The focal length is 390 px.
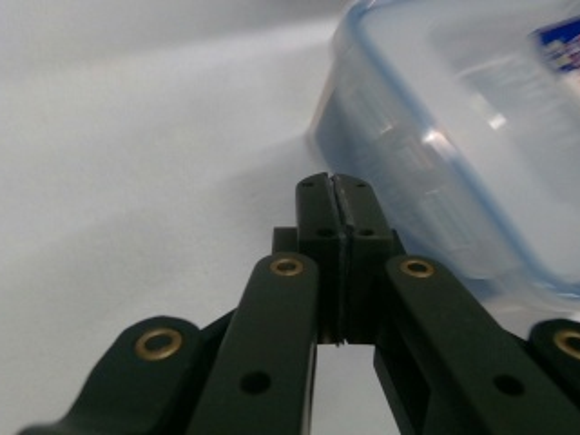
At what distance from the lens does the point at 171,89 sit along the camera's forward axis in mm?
198

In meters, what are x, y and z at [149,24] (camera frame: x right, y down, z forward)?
(-0.075, -0.104, 0.213)

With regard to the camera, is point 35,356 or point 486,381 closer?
point 486,381

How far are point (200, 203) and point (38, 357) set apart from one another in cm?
8.3

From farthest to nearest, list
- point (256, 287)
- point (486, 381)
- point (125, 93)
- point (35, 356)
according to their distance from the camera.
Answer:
point (125, 93) > point (35, 356) > point (256, 287) > point (486, 381)

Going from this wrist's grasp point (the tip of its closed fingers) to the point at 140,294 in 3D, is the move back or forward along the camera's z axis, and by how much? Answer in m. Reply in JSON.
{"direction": "forward", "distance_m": 0.050}

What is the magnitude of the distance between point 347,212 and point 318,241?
13mm

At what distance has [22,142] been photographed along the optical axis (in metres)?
0.174

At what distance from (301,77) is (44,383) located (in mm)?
182

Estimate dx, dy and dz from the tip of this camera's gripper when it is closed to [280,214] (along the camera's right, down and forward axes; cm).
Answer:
(-1.3, 0.3, 7.4)

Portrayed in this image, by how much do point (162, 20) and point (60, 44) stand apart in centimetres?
5.2

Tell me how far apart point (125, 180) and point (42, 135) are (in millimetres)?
43

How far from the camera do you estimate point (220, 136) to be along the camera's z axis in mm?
192

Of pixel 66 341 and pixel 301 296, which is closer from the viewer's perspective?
pixel 301 296

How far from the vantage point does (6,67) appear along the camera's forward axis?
186 millimetres

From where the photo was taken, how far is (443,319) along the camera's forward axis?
63 millimetres

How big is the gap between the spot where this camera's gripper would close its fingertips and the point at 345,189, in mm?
8

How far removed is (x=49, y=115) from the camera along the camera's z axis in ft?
0.598

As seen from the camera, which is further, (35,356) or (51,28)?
(51,28)

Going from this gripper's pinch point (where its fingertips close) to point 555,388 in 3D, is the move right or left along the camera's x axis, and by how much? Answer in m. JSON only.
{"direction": "right", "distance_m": 0.027}

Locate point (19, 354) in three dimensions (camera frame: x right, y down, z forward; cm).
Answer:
(-9.6, 4.9, 14.2)

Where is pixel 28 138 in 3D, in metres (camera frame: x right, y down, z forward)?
(-0.115, -0.035, 0.175)

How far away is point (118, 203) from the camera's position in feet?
0.560

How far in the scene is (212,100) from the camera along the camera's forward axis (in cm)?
20.0

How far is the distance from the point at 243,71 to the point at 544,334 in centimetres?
19.0

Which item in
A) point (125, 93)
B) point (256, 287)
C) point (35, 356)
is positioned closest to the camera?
point (256, 287)

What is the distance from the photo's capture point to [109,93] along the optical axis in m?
0.192
